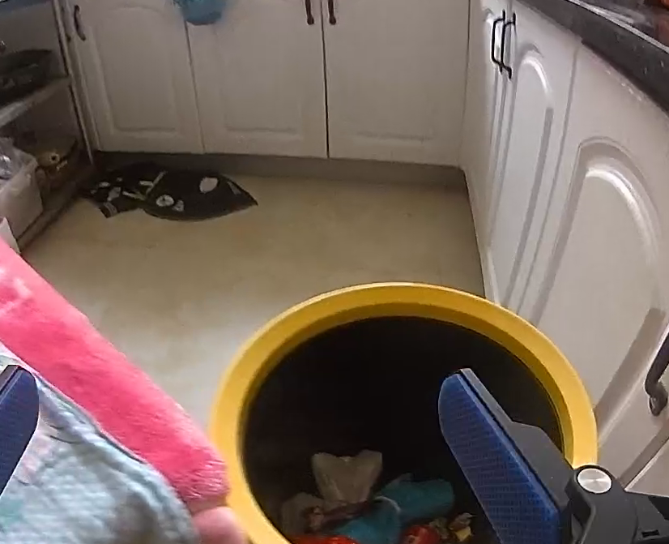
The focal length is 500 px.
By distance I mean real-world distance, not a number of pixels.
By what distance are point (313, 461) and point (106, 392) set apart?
0.872ft

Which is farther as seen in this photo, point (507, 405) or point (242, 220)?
point (242, 220)

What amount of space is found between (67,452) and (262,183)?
4.714 feet

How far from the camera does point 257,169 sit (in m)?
1.612

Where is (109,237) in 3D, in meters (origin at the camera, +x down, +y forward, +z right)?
(-0.097, 1.369, -0.665)

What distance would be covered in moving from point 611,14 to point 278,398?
44.7cm

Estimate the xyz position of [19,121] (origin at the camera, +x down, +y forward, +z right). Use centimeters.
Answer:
(-53.4, 145.0, -110.4)

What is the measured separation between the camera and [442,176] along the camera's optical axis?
153.7cm

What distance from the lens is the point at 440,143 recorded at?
57.59 inches

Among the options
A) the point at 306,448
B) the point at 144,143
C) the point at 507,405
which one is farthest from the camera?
the point at 144,143

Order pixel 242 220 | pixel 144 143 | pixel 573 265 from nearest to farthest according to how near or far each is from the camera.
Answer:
pixel 573 265 < pixel 242 220 < pixel 144 143

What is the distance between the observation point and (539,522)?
7.2 centimetres

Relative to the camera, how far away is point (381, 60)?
1.326m

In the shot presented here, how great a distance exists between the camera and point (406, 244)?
1.362m

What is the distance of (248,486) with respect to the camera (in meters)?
0.288

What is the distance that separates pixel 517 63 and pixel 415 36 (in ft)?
1.792

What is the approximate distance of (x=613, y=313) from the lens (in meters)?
0.406

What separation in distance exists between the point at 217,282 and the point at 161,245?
249 mm

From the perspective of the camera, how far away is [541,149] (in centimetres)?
67.5

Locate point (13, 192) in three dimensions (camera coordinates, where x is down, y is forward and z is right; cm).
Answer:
(-21.4, 116.0, -88.5)

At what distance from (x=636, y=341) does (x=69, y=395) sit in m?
0.422

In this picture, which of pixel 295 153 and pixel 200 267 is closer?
pixel 200 267

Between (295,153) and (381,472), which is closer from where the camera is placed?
(381,472)
